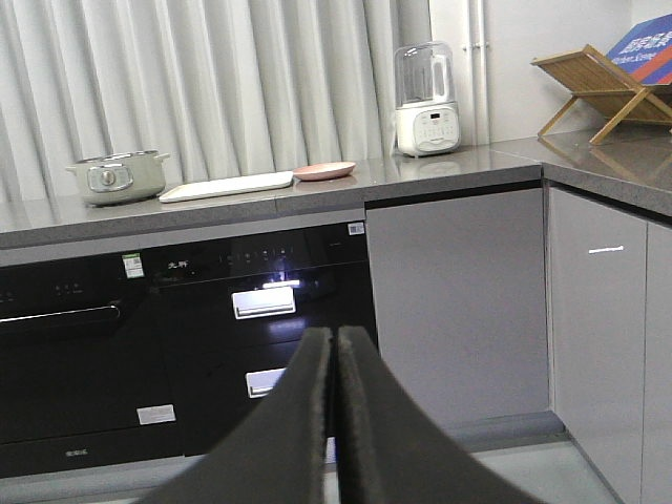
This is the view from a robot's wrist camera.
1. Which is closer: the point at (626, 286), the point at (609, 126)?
The point at (626, 286)
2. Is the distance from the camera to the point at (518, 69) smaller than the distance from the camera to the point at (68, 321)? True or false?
False
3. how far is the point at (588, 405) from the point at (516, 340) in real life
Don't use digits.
Twenty-five centimetres
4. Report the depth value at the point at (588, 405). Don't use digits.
One hundred twenty-seven centimetres
